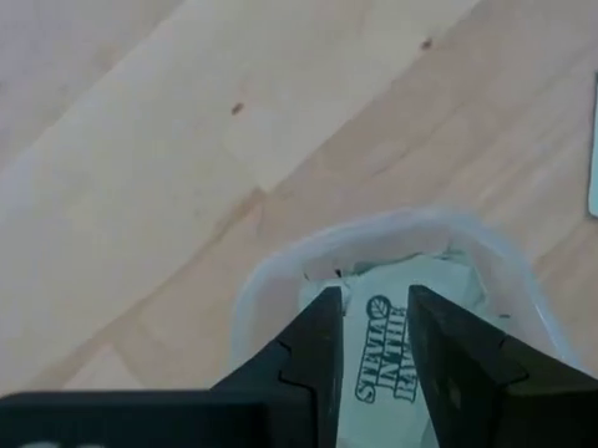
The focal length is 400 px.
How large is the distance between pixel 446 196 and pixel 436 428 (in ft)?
0.319

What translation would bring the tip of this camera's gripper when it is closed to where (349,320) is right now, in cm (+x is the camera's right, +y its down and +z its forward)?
(-0.3, 1.3, 2.8)

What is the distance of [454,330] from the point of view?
0.247ft

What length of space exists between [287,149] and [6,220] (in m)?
0.132

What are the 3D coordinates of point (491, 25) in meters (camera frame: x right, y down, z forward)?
(0.080, -0.083, 0.161)

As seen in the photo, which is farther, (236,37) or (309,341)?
(236,37)

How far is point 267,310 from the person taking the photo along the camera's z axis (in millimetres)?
167

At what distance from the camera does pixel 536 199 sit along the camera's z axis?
15.1cm

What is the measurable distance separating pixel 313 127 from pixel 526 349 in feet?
0.413

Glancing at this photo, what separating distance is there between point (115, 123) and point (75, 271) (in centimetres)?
6.8

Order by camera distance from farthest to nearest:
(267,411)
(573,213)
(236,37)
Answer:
1. (236,37)
2. (573,213)
3. (267,411)

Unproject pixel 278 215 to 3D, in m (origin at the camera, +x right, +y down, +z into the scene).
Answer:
(-0.008, -0.003, 0.170)

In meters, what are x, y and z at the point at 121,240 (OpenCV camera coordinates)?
(-0.077, 0.007, 0.182)

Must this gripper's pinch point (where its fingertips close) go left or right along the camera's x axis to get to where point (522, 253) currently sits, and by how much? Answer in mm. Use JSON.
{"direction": "right", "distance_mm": 68}

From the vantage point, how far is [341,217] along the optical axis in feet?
0.541

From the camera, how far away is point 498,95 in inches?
6.20

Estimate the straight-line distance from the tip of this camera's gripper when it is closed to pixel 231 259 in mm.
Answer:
80

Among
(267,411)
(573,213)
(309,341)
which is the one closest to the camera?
(267,411)

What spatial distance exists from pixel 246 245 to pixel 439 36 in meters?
0.119

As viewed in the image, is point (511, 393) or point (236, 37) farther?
point (236, 37)

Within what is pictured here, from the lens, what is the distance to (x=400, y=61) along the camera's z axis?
166mm

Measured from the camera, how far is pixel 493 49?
16.0cm

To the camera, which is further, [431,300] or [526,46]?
[526,46]

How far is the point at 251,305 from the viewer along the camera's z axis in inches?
6.64

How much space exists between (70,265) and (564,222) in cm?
20.8

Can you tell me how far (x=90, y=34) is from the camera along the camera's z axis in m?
0.194

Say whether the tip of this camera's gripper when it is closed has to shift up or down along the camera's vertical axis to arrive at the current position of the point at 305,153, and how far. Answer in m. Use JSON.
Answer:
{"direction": "up", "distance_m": 0.050}
